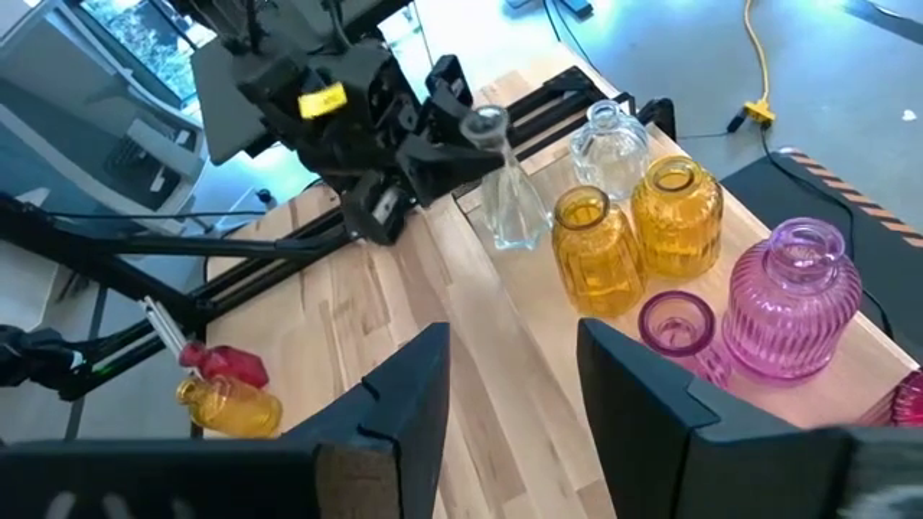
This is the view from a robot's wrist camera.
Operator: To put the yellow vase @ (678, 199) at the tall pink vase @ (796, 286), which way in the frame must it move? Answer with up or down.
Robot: down
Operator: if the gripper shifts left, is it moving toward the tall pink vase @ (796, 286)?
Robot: no
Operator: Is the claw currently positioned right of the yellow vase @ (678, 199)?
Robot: no
